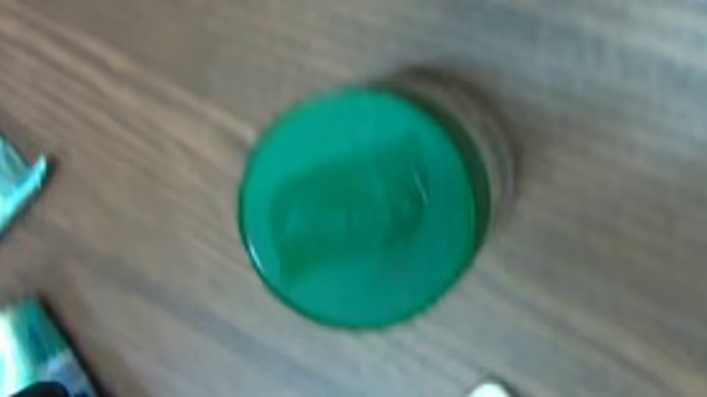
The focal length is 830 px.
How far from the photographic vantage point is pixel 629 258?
0.285 meters

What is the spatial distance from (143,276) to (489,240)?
13.7 cm

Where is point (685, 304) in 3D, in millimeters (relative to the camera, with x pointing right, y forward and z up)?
(118, 282, -38)

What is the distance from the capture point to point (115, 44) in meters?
0.334

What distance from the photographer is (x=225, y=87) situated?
0.323 metres

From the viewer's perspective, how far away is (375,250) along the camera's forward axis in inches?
8.77

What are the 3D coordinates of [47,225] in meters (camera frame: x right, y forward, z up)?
(-0.117, 0.355, -0.009)

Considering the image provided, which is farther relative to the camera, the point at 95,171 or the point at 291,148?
the point at 95,171

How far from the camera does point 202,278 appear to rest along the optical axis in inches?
13.32

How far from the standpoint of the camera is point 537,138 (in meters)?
0.289

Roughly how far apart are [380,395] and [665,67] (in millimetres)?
162

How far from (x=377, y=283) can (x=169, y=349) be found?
150 mm

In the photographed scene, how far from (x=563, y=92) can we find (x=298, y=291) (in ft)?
0.390

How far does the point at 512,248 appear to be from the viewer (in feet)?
0.977

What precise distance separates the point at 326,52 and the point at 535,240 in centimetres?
10.3

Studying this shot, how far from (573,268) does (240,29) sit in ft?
0.497

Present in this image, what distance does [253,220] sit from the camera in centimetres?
23.3

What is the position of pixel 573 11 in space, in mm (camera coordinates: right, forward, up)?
(77, 278, 65)

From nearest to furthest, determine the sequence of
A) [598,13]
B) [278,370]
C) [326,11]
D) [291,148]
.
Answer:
[291,148] < [598,13] < [326,11] < [278,370]

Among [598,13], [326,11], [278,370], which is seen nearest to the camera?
[598,13]

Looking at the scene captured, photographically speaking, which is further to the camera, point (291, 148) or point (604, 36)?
point (604, 36)

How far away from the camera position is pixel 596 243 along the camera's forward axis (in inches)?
11.34
